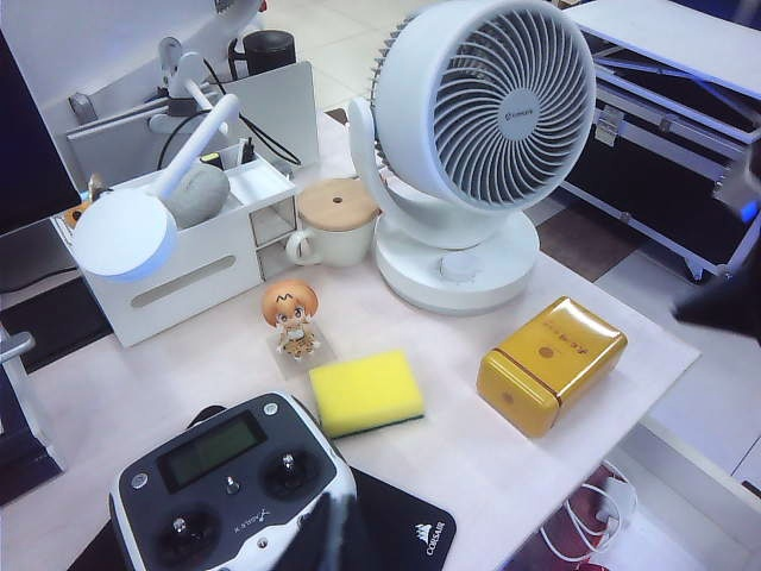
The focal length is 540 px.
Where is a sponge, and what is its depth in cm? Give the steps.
Location: (369, 393)
Edge pixels: (318, 405), (415, 381)
Size in the image = sqrt((415 - 318)^2 + (405 - 381)^2) = 100 px
Actual size: about 9.9 cm
Distance = focal length * actual size / size in the image = 540 * 9.9 / 100 = 53.5 cm
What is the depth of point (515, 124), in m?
0.501
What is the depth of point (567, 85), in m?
0.513
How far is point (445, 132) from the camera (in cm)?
49.0
